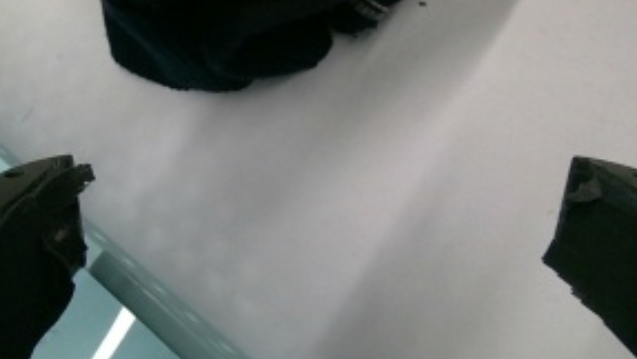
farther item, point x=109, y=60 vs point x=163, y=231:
point x=109, y=60
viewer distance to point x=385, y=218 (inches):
7
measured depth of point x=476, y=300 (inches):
6
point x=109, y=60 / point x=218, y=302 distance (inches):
5
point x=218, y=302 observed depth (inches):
7
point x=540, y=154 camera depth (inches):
7
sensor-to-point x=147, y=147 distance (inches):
8
